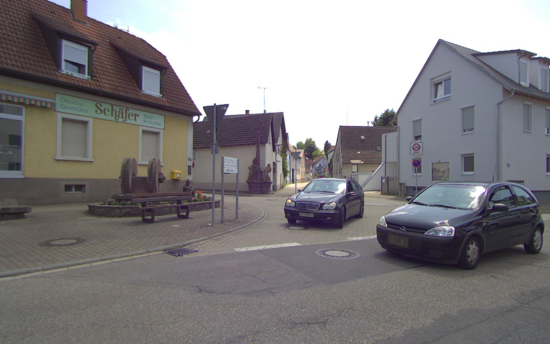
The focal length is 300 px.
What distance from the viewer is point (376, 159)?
4407cm

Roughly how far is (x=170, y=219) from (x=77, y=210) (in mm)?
3896

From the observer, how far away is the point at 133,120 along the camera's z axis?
14.8 meters

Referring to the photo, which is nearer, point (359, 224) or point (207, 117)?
point (207, 117)

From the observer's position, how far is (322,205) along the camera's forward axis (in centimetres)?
875

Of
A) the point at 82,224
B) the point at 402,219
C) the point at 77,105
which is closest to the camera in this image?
the point at 402,219

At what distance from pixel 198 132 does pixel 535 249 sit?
27511 millimetres

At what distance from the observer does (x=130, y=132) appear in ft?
48.0

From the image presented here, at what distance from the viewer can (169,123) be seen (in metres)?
16.4

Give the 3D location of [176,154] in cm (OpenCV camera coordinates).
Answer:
(-542, -91, 1675)

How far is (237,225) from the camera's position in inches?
319

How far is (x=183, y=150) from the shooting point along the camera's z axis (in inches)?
673

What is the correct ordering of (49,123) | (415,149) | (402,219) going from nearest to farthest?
(402,219), (49,123), (415,149)

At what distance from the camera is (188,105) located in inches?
677

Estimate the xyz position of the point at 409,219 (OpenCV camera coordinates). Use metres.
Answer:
(2.56, 0.87, 5.82)

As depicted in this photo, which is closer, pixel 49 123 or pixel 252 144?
pixel 49 123

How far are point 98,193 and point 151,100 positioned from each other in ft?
16.1

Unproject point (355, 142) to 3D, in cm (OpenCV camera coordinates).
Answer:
(1239, -436, 4688)

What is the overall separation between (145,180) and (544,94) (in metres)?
24.4

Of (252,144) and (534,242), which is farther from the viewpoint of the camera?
(252,144)

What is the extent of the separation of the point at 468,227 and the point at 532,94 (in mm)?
20106

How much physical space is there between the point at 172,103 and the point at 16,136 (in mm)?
7166

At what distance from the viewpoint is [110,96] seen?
13.7m
